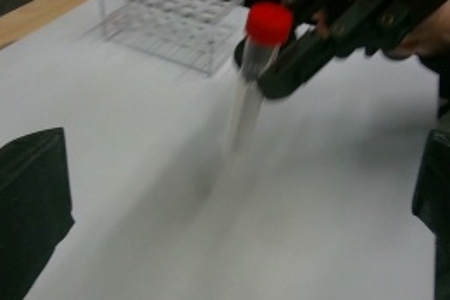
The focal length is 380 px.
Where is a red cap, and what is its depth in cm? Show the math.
Pixel: (269, 25)
Opposite edges: (249, 17), (290, 30)
Size in the image = √((290 − 249)² + (30 − 17)²) = 43 px
True size ≈ 2.0 cm
Distance from the camera = focal length × true size / size in the image = 380 × 2.0 / 43 = 17.7 cm
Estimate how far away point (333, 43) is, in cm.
18.7
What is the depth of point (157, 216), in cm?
30.2
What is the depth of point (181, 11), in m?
0.44
